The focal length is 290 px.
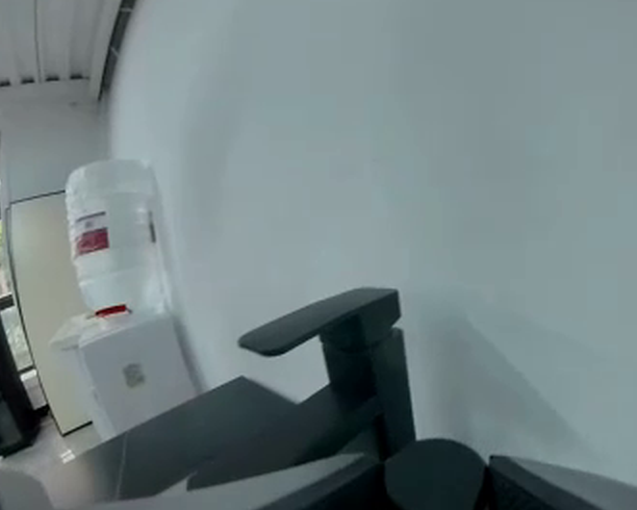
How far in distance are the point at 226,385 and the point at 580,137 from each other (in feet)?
1.912

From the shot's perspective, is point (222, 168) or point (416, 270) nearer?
point (416, 270)

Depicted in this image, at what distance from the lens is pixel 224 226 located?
0.491 m

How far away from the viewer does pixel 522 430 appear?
14.8cm

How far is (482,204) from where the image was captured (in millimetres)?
166

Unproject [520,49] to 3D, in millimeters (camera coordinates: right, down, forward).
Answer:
(107, -133, 134)

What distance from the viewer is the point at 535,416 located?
14.0 cm

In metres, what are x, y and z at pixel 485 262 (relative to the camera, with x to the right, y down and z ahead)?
(0.106, 0.002, 0.167)

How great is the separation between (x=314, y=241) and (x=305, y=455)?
210 mm

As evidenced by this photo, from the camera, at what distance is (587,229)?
114 mm

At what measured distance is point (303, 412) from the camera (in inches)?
6.35

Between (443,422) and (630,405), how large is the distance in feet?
0.494

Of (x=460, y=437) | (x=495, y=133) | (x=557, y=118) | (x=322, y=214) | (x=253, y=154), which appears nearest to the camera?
(x=557, y=118)

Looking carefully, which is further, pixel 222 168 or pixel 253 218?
pixel 222 168

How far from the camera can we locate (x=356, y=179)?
0.253 metres

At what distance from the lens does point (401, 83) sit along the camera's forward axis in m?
0.207

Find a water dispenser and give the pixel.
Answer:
[112, 268]

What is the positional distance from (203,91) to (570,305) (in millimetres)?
625
